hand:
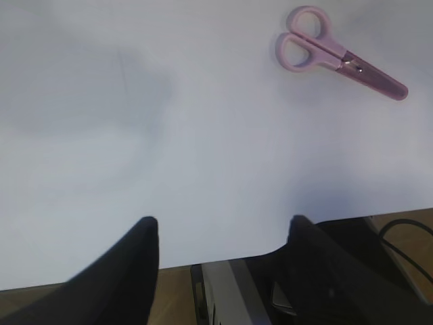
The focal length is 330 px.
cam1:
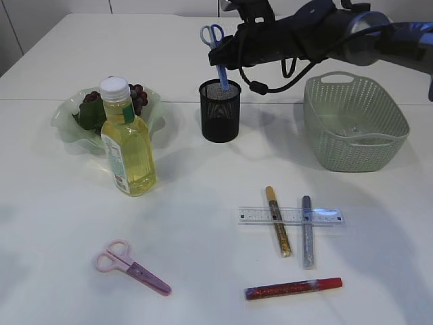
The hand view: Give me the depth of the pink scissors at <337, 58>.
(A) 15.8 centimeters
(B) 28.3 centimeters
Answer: (B)
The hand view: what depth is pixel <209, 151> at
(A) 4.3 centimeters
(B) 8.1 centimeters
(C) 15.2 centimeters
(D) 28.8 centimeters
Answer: (D)
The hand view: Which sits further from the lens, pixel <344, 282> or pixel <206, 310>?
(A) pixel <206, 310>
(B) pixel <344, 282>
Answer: (A)
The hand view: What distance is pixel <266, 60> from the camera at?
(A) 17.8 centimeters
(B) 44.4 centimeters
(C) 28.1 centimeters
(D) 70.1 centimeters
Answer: (C)
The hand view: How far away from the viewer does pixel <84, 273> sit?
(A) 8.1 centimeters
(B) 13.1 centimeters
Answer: (A)
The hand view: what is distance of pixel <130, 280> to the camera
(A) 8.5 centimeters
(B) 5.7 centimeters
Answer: (A)
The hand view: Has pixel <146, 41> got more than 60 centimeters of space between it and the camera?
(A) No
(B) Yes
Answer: (A)
